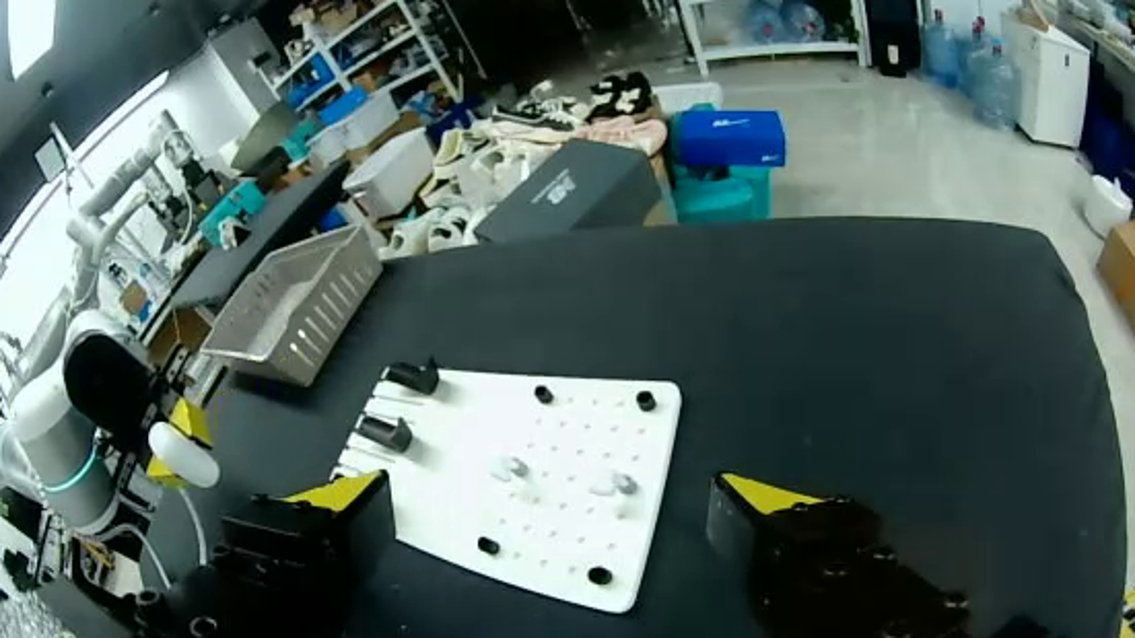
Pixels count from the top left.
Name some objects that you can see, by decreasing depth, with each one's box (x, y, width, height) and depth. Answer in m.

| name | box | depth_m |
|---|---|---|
| blue box | [674, 109, 111, 58] | 1.130 |
| white shoe | [377, 212, 62, 49] | 1.023 |
| white shoe | [428, 206, 44, 47] | 0.974 |
| dark gray shoebox | [476, 140, 185, 103] | 0.785 |
| gray plastic basket | [202, 226, 179, 161] | 0.668 |
| white pegboard | [338, 370, 344, 243] | 0.278 |

